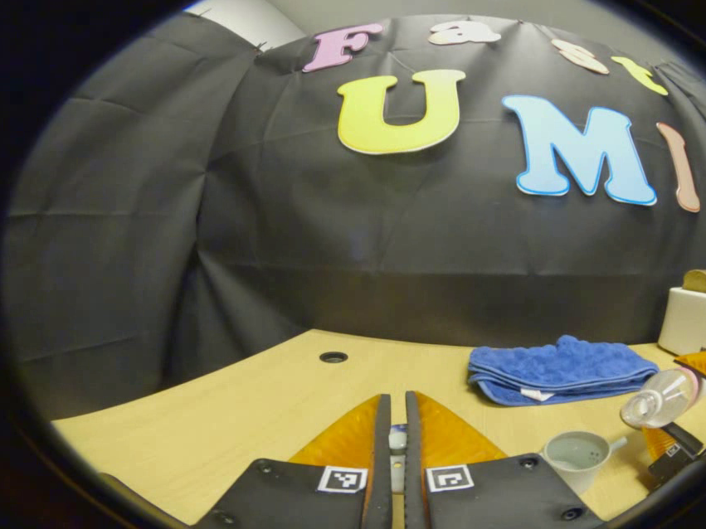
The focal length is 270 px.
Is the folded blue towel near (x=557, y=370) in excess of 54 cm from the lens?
No.
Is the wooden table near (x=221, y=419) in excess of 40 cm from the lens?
No.
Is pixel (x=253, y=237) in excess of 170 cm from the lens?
No.
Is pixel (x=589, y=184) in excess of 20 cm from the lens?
Yes.
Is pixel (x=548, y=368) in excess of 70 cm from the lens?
No.
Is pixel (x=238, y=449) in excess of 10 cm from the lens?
Yes.
